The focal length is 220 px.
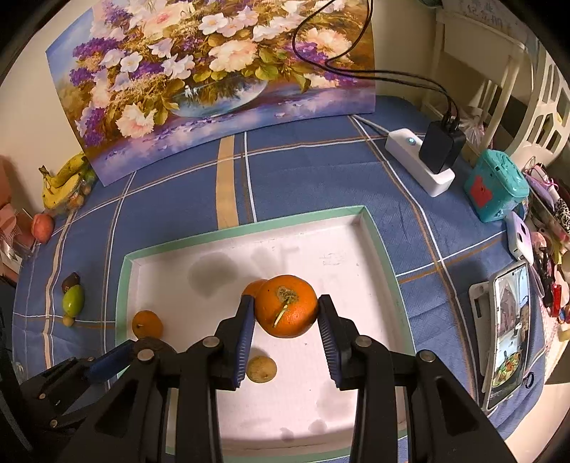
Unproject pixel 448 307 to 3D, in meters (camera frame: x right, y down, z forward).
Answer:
(0.175, 0.067, 0.177)

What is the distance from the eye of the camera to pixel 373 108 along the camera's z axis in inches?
12.91

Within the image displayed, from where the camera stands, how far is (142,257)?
8.90 inches

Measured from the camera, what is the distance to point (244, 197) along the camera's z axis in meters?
0.26

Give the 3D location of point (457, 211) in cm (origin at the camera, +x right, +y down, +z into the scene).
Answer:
(23.4, -4.4, 22.5)

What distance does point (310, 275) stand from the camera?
213 mm

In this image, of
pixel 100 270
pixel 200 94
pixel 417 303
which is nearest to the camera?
pixel 417 303

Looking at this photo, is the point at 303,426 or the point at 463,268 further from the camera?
the point at 463,268

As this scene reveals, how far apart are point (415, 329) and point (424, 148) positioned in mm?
219

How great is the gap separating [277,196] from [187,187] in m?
0.14

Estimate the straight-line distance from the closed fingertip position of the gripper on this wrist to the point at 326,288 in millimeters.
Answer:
86

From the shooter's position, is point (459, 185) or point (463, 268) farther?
point (459, 185)

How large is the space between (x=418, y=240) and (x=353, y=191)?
3.88 inches

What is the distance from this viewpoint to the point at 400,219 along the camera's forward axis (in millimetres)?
227

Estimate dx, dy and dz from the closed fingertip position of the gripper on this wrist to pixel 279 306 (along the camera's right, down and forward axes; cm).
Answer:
(-0.3, -0.7, -2.6)

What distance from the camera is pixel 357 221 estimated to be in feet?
0.75

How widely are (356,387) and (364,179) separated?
25.2 centimetres

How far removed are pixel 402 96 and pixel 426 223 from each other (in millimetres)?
383

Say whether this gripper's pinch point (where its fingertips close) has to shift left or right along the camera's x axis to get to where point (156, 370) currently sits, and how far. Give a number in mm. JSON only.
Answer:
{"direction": "left", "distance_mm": 47}

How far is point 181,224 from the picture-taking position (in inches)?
10.13

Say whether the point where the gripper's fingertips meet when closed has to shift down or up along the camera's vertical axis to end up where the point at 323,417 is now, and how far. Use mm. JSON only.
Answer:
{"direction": "down", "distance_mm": 118}

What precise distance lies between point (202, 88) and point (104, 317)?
37.2 cm

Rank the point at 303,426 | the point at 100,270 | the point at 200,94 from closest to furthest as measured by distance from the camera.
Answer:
the point at 303,426, the point at 100,270, the point at 200,94

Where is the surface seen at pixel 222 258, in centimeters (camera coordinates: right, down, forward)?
(-6.8, 1.6, 23.2)

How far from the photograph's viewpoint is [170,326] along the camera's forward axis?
202 millimetres

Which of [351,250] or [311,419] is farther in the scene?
[351,250]

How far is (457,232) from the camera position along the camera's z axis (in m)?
0.21
